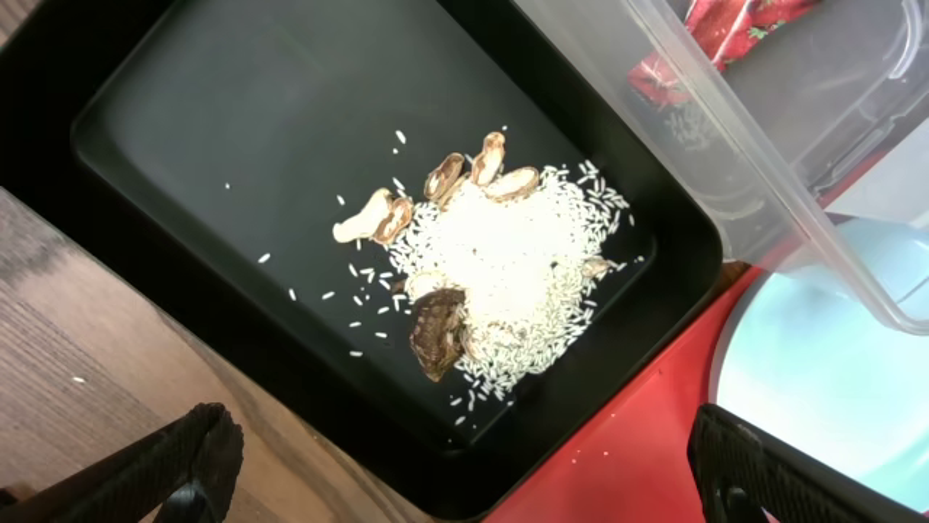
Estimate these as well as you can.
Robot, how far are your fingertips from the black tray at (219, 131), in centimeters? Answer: 19.0
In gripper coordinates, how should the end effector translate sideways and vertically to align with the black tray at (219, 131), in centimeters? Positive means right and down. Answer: -11.3, -3.1
